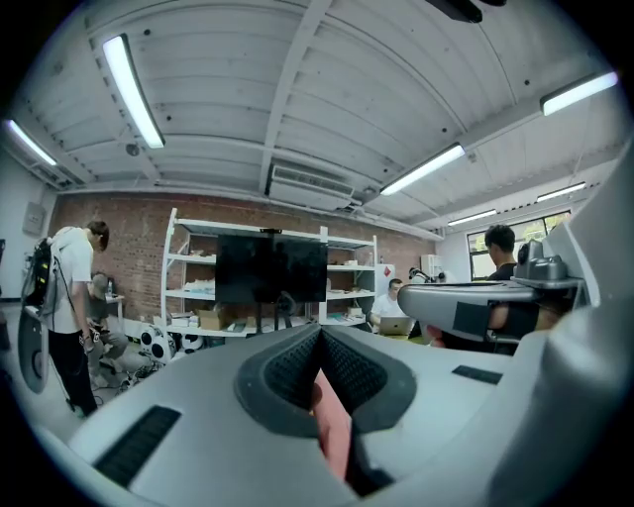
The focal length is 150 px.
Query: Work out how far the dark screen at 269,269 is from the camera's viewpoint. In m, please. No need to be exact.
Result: Around 1.5 metres
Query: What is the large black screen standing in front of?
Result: White shelves
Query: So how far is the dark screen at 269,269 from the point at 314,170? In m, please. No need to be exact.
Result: Around 1.6 metres
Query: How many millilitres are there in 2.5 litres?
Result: 2,500 millilitres
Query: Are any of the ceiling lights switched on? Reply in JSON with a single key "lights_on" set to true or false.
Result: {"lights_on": true}
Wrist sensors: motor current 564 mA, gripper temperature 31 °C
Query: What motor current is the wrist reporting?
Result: The motor current is 564 mA.
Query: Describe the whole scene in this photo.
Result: This is a wide fisheye view of an indoor workspace with a white ceiling, bright strip lights and a brick back wall. A large black screen stands near the middle of the room, and several people are around the space, including one standing on the left and one behind a laptop. Grey gripper parts with dark textured pads fill the foreground, with something flat and pink between the pads.
